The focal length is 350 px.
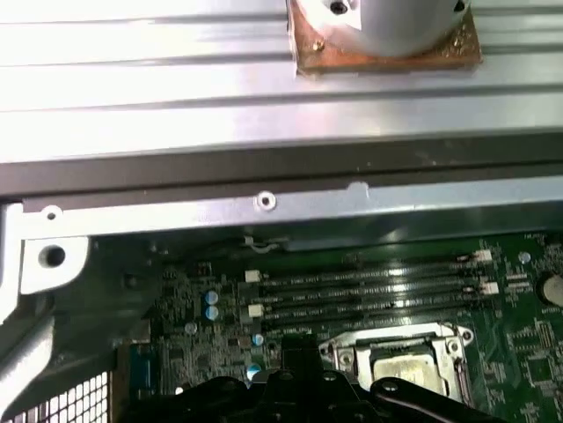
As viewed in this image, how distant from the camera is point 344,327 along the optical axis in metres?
0.222

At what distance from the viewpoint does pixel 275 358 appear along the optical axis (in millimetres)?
215

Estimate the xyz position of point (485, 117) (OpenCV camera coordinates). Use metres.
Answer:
(0.171, -0.081, 0.287)

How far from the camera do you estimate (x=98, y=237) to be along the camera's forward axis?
8.3 centimetres

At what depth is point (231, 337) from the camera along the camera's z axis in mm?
217

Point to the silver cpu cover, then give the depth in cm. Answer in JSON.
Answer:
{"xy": [344, 352], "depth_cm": 21.5}

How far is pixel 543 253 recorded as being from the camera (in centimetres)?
24.1

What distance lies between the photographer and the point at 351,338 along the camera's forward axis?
219 mm

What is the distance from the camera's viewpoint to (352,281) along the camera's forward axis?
0.746 feet

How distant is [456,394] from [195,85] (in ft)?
0.930

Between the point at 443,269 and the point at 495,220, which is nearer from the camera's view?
the point at 495,220

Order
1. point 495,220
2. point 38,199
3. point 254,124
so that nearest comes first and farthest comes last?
1. point 38,199
2. point 495,220
3. point 254,124

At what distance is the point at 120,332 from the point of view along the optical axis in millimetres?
150

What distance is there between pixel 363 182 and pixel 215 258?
159 millimetres

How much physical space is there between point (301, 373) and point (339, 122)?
0.210 metres

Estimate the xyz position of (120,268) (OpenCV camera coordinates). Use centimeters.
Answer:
(-6.0, 2.0, 13.2)

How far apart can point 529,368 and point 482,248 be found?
81mm

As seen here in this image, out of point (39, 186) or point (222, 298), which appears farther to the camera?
point (222, 298)
